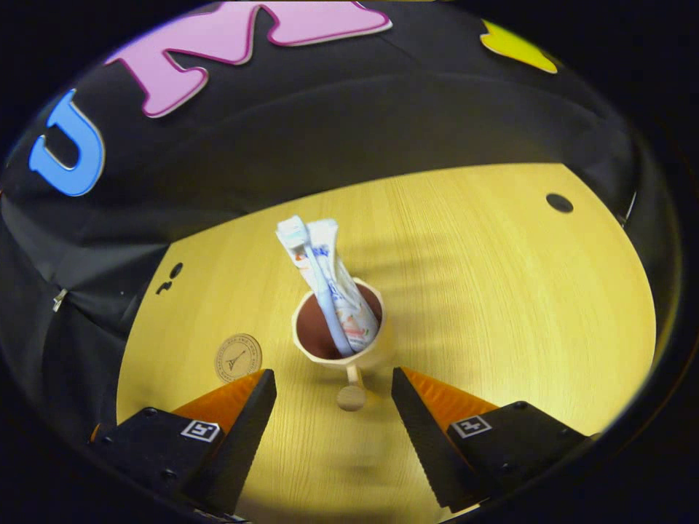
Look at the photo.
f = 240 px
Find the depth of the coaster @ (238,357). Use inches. 11.1 in from the camera.
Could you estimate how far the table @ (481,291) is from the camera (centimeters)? 24.8 cm, roughly.
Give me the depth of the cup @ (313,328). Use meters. 0.202 m from the camera.
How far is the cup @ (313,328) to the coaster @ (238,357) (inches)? That's roughly 6.8 in.
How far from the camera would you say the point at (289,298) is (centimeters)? Roughly 32.9 cm from the viewpoint.
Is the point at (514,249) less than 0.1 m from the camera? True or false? false
